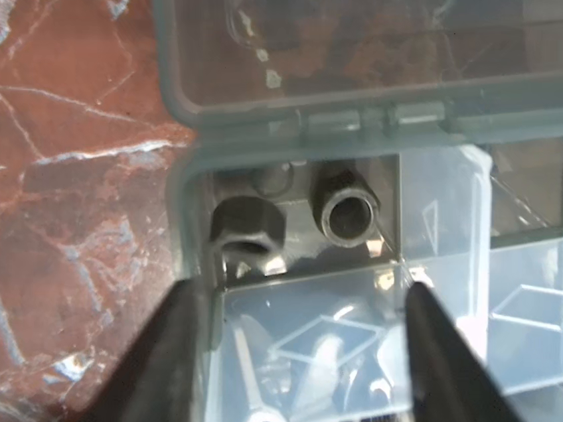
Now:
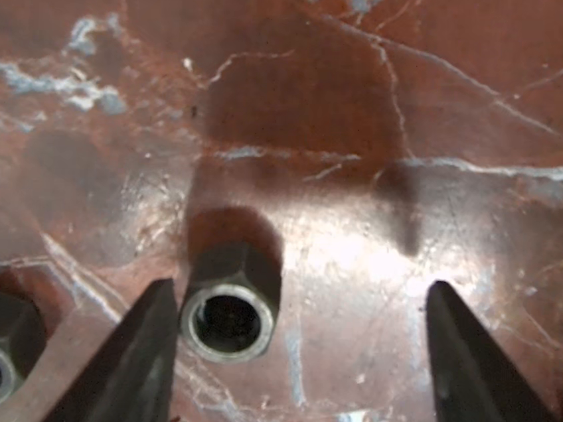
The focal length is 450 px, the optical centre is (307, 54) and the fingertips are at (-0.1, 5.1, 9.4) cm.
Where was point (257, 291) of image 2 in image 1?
out of view
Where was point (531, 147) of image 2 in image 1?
[121, 133]
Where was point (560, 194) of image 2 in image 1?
[153, 159]
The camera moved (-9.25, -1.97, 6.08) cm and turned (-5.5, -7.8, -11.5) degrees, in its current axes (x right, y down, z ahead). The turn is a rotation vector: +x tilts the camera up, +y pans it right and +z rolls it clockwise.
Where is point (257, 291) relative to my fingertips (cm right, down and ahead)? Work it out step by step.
Same point in image 1: out of view, so can't triangulate
Depth ≈ 9.7 cm
Right of the camera ≈ -1.1 cm
Down from the camera ≈ 4.8 cm
Offset = (right, down, depth) - fingertips = (-1.1, 4.8, 9.7) - (-0.1, 5.1, 9.4) = (-1.0, -0.3, 0.3) cm
Between the fingers? yes
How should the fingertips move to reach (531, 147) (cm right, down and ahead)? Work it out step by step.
Same point in image 1: (121, 133)
Lens distortion: small
Without the rotation = (121, 133) rotated by (5.5, 7.8, 11.5) degrees = (183, 56)
Parallax in x = 183 - 531 = -348 px
Pixels from centre = 183 - 307 = -124 px
Depth = (focal length · move right - pixels from centre · move ahead) / parallax = (450 · (-9.25) - (-124) · 6.08) / (-348) = (-4162.5 - (-753.92)) / (-348) = -3408.58 / (-348) = 9.8 cm
Right of the camera = (x - centre x) · depth / focal length = (531 - 307) · 9.8 / 450 = 4.9 cm
Down from the camera = (y - centre y) · depth / focal length = (147 - 54) · 9.8 / 450 = 2.0 cm
Offset = (right, down, depth) - fingertips = (4.9, 2.0, 9.8) - (-0.1, 5.1, 9.4) = (5.0, -3.1, 0.4) cm
Between the fingers? no
